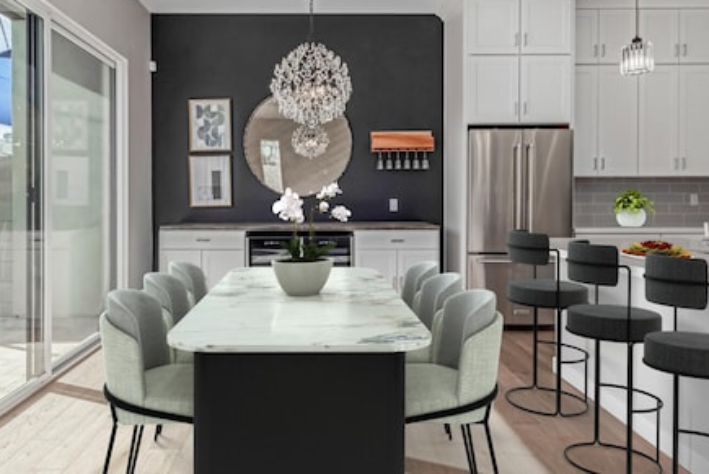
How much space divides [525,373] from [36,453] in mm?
2968

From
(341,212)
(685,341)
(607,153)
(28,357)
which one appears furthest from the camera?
(607,153)

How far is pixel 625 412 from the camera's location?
3.34 meters

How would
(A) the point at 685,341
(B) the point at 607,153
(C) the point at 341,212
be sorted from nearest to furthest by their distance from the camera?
(A) the point at 685,341
(C) the point at 341,212
(B) the point at 607,153

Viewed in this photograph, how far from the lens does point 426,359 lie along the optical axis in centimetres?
267

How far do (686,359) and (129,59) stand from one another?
463 centimetres

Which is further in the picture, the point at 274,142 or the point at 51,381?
the point at 274,142

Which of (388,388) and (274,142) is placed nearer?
(388,388)

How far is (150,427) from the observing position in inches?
123

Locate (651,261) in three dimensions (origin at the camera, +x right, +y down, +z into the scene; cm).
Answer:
(109, 8, 231)

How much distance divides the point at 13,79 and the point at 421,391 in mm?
2809

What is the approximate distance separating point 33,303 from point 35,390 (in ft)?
1.69

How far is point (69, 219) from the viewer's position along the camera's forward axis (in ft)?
13.1

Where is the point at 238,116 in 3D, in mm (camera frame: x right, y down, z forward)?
(-1139, -1189, 5805)

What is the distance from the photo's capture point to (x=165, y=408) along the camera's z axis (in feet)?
6.62

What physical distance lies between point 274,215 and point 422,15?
2.48 metres

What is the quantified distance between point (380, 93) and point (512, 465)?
395cm

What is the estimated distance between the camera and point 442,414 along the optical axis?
2.11m

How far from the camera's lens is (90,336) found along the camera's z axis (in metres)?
4.51

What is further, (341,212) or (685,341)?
(341,212)

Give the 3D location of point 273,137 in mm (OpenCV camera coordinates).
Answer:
(-799, -975, 5802)

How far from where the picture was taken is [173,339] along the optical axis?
181cm

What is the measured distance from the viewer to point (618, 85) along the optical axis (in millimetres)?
5663
